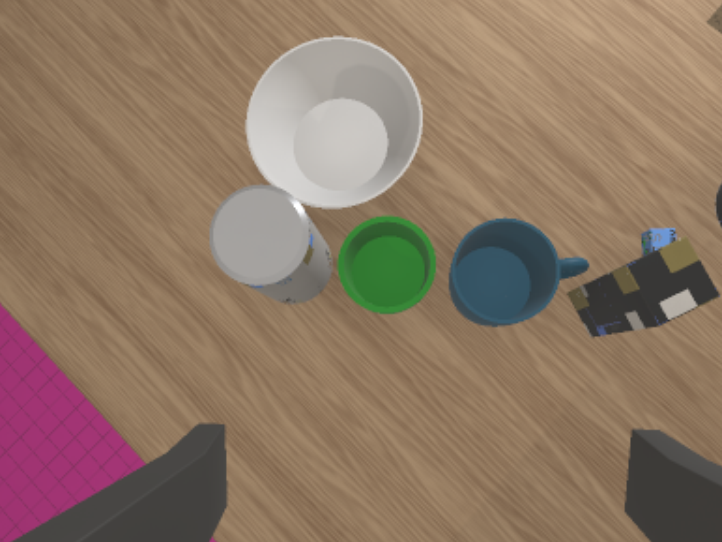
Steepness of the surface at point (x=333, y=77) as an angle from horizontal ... 57 degrees
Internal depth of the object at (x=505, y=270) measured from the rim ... 7.3 cm
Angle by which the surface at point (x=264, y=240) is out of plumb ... 90 degrees
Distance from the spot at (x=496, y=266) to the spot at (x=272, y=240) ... 19.7 cm
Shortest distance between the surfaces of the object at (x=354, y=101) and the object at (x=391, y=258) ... 1.3 cm
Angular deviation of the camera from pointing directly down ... 10 degrees
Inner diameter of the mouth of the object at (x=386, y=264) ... 6.5 cm
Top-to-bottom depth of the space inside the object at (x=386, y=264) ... 3.7 cm
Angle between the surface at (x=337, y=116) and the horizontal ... 0 degrees
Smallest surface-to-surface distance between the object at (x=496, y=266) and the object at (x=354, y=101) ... 6.8 cm
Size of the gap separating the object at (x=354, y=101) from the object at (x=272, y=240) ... 0.8 cm
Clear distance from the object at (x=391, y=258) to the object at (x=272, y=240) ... 0.9 cm
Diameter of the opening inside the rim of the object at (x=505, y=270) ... 6.8 cm
